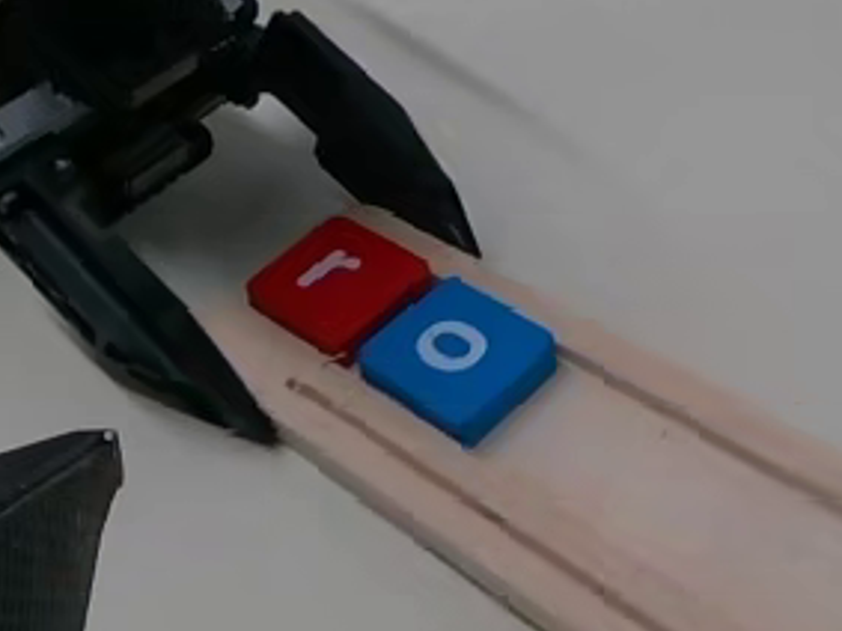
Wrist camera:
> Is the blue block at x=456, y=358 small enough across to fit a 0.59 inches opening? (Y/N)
N
